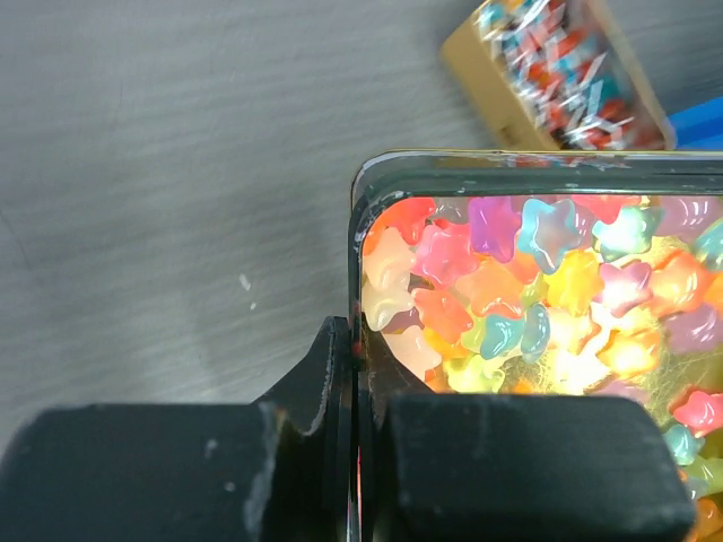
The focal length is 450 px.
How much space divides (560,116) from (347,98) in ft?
0.609

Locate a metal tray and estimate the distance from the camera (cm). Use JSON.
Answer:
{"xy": [359, 225], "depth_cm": 12.0}

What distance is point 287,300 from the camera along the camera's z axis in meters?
0.325

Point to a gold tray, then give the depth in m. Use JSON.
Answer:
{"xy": [480, 69], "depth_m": 0.342}

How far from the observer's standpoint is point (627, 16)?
0.428m

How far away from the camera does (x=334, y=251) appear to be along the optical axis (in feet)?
1.102

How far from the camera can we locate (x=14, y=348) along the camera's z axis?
27.1 centimetres

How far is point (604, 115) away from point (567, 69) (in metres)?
0.056

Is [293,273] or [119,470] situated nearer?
[119,470]

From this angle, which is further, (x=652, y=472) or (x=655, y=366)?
(x=655, y=366)

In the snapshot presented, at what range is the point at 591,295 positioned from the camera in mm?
158

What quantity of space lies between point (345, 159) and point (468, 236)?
0.213m

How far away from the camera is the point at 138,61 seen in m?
0.294

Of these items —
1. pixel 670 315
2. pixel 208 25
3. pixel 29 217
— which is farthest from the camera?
pixel 208 25

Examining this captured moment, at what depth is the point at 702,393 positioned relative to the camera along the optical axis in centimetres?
17.2

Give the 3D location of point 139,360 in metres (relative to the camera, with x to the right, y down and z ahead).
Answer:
(-0.149, 0.058, 0.294)

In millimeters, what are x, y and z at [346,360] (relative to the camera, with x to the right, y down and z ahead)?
(-4, 20, 103)

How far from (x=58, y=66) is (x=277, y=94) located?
0.455ft

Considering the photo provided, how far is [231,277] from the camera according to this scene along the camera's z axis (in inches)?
12.30
